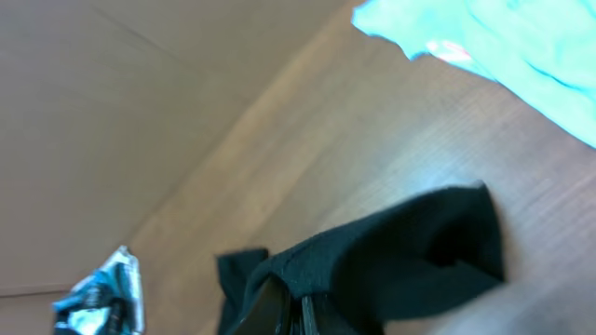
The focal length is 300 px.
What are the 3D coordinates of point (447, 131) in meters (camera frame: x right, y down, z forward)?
(0.241, -0.055, 0.477)

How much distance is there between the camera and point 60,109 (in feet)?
1.835

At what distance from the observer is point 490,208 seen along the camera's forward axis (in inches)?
16.22

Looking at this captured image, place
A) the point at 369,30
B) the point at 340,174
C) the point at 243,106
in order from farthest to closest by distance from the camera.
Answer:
the point at 243,106, the point at 369,30, the point at 340,174

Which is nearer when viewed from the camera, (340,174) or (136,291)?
(340,174)

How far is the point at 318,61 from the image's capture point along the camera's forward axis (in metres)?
0.674

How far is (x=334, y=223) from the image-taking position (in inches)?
21.48

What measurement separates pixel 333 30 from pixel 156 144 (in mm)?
489

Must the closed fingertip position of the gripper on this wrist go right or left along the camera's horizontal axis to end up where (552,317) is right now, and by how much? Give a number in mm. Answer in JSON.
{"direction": "right", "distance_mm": 304}

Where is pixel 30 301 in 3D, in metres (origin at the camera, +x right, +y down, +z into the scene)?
(-0.822, 0.422, 0.930)

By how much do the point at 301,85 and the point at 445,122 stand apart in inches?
12.82

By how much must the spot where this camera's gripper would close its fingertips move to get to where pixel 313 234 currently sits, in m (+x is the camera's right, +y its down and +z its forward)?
(0.034, 0.092, 0.471)

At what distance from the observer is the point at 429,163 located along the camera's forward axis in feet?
1.574

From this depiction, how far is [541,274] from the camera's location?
368 millimetres

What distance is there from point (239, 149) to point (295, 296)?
0.695 m

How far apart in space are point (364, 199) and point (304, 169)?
14.5 centimetres

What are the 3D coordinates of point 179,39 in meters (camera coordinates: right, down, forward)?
(-0.222, -0.243, 0.575)

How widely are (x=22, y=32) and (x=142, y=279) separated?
2.090 ft

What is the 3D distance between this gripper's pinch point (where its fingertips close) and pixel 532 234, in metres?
0.423

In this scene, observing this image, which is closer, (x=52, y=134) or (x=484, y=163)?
(x=484, y=163)

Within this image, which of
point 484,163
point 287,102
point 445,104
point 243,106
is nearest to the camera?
point 484,163

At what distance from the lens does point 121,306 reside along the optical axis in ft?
2.437

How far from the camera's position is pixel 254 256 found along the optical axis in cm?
62.1

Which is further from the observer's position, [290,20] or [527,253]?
[290,20]

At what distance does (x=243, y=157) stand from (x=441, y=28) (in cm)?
48.6

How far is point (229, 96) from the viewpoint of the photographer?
722 mm

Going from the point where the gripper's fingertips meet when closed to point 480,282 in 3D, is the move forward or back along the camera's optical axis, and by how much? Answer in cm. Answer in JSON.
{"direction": "forward", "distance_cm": 29.4}
